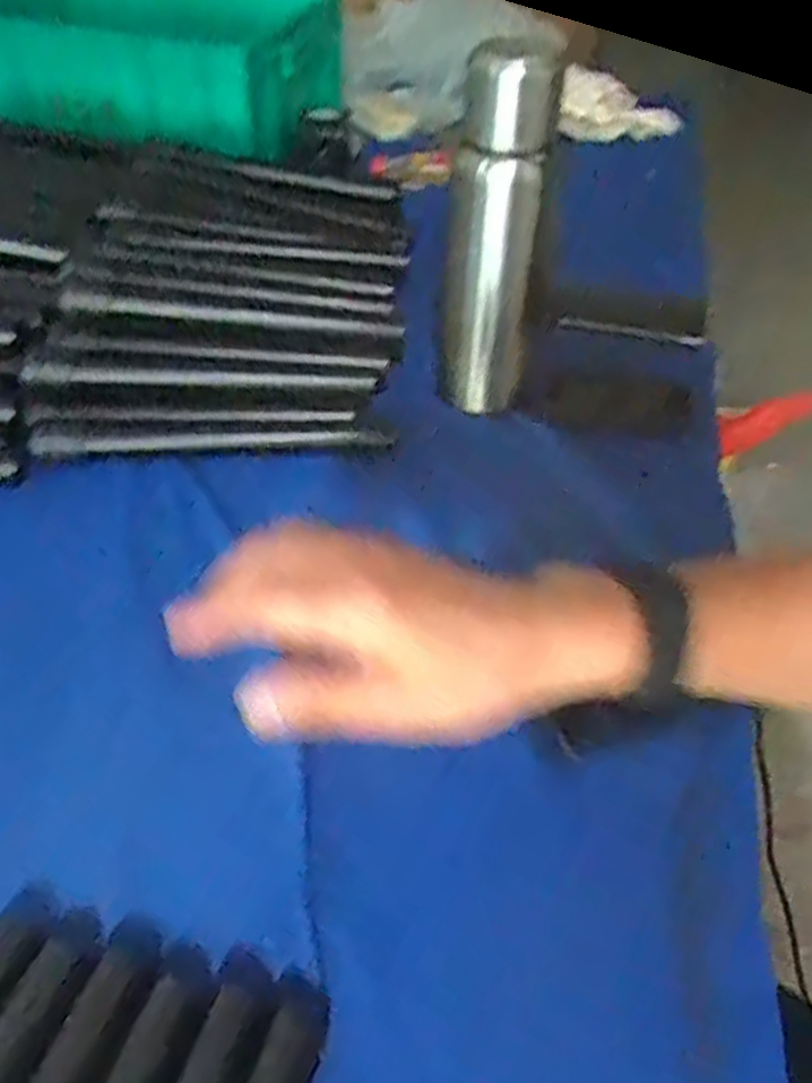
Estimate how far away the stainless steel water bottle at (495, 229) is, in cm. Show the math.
Opposite edges: (519, 39), (467, 413)
True size ≈ 25.8 cm
Apparent size = sqrt((519 - 467)^2 + (413 - 39)^2) = 378 px
Focal length ≈ 870 px
Distance from the camera = focal length * true size / apparent size = 870 * 25.8 / 378 = 59.4 cm
